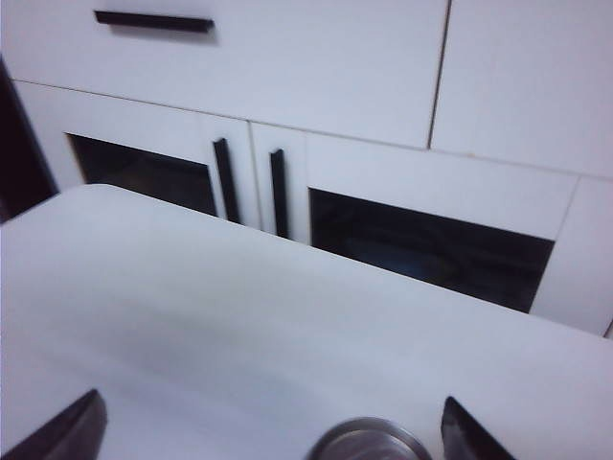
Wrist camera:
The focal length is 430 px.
<question>With 72 cm more along my pointing direction, would I still be short of the handle @ (192, 24)?
Options: No | Yes</question>
<answer>No</answer>
<question>is the gripper right of the handle @ (192, 24)
Options: No | Yes</question>
<answer>Yes</answer>
<question>Which side would I find the drawer @ (346, 67) on relative to my fingers, left or right?
Options: left | right</question>
<answer>right</answer>
